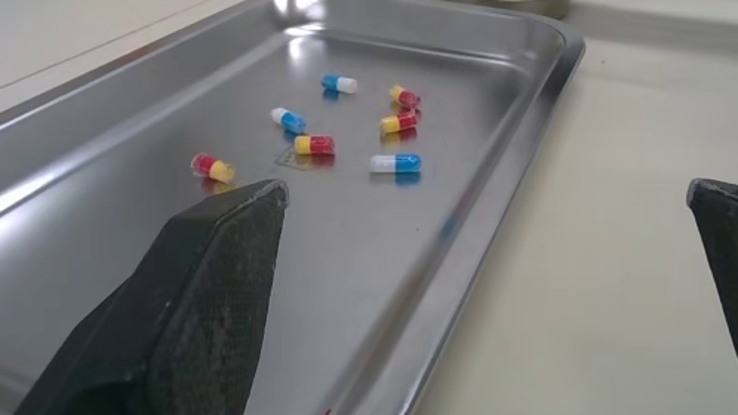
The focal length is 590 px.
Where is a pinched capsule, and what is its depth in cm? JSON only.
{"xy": [206, 165], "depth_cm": 24.0}
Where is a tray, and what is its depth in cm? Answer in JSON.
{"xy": [77, 175], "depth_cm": 23.9}
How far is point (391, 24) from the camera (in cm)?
37.0
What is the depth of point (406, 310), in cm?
17.0
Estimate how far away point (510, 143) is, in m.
0.223
